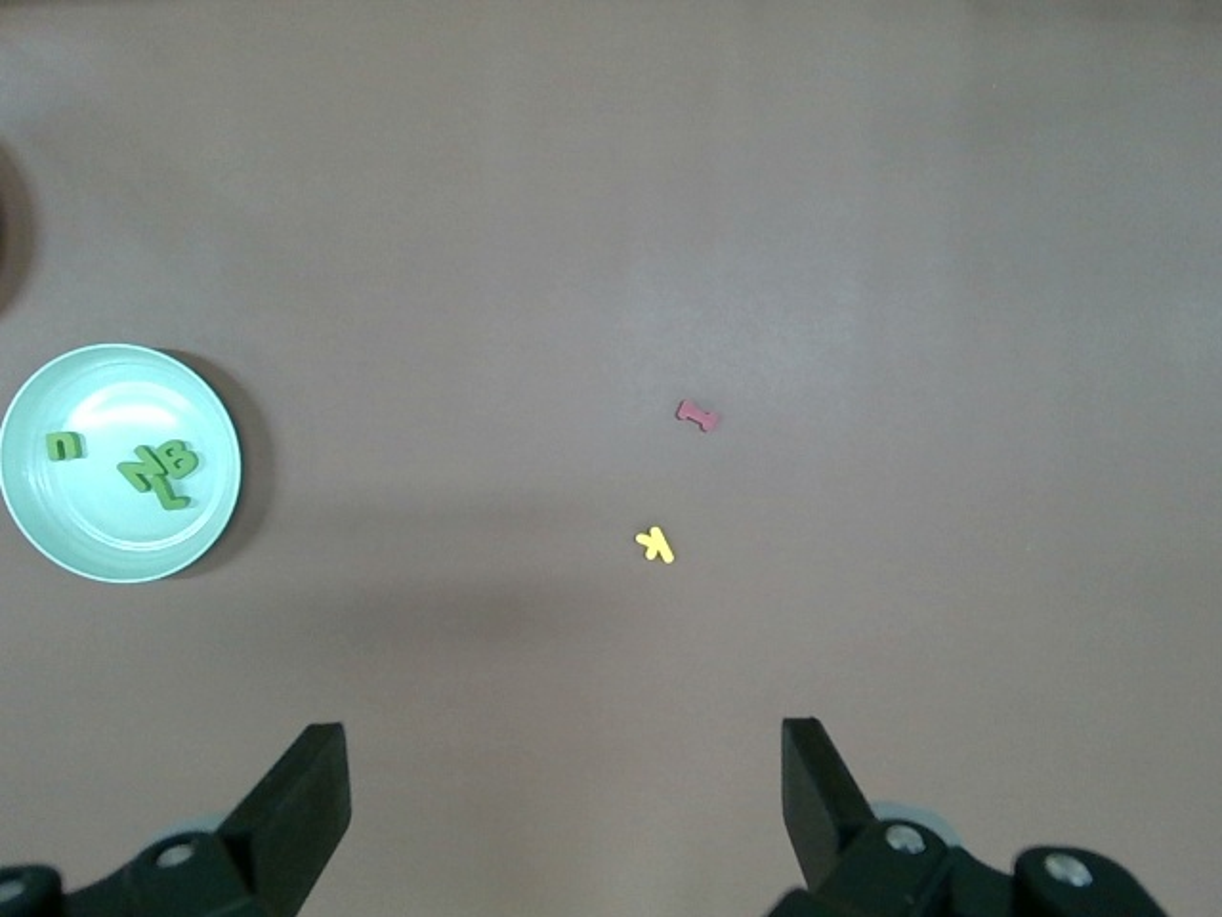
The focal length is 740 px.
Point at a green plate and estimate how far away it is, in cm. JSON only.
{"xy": [125, 396], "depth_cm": 58.5}
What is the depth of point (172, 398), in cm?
58.6
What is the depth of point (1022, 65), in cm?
57.4
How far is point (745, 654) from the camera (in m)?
0.617
